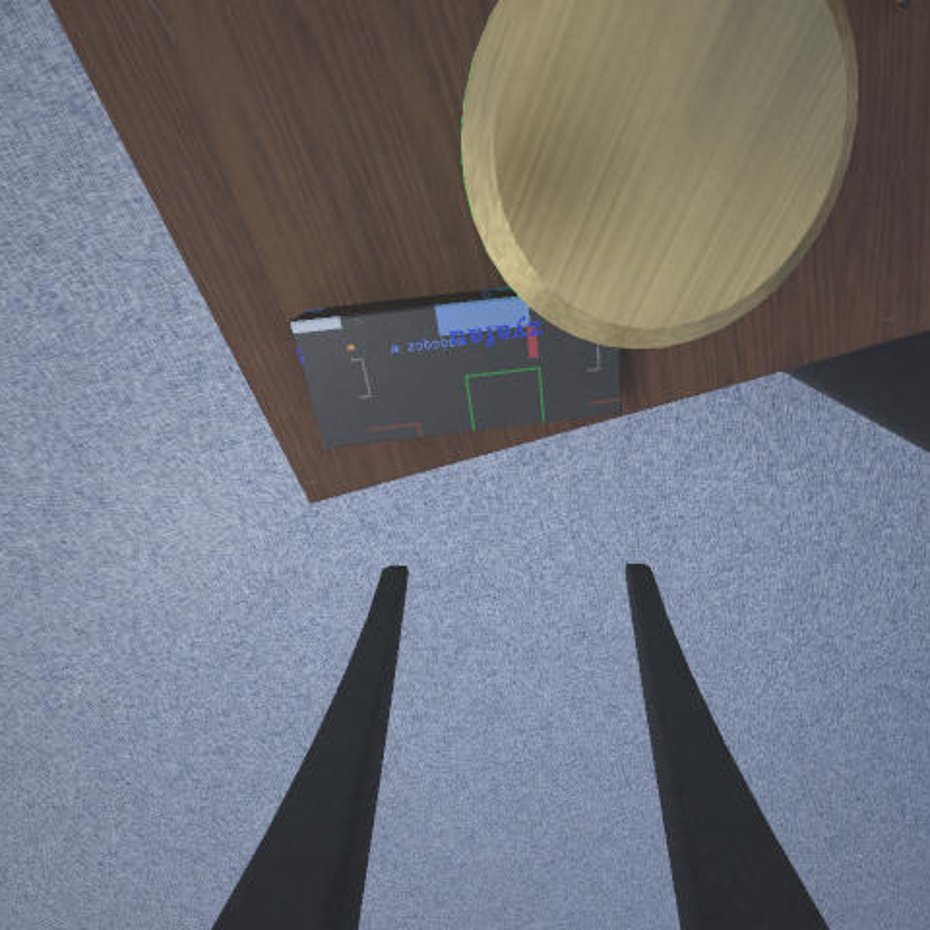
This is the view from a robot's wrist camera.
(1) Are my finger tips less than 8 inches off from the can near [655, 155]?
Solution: Yes
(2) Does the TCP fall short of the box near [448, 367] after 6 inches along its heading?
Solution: No
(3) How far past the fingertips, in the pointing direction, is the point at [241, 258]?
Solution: Roughly 4.4 inches
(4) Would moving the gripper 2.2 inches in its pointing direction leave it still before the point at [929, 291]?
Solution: Yes
